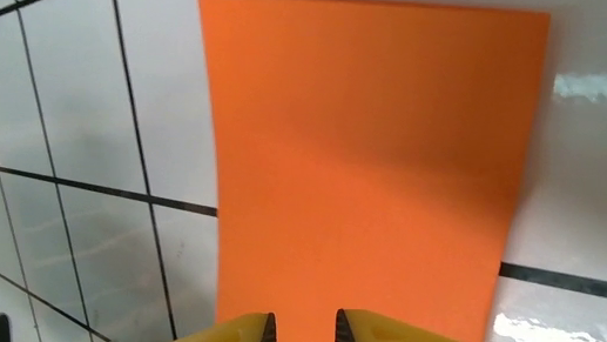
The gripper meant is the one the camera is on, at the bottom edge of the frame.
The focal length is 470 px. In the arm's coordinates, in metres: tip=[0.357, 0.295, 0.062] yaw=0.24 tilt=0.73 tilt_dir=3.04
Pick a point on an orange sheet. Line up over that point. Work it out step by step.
Orange sheet: pixel (373, 120)
Where the gripper would land: (417, 253)
Gap right in the image ~ -0.013 m
Gap up in the image ~ 0.036 m
Image right, in the arm's axes = (cos(yaw), sin(yaw)) = (cos(0.24), sin(0.24)) = (0.971, 0.238)
Image up, in the arm's axes = (-sin(yaw), cos(yaw)) = (-0.238, 0.971)
Move = gap right * image right + gap up * image up = -0.013 * (0.971, 0.238) + 0.036 * (-0.238, 0.971) = (-0.021, 0.032) m
New position = tip + move = (0.357, 0.295) + (-0.021, 0.032) = (0.336, 0.327) m
Length of the move = sqrt((-0.021)**2 + 0.032**2) = 0.038 m
Lined up before the move (within 0.02 m)? 0.038 >= 0.02, so no
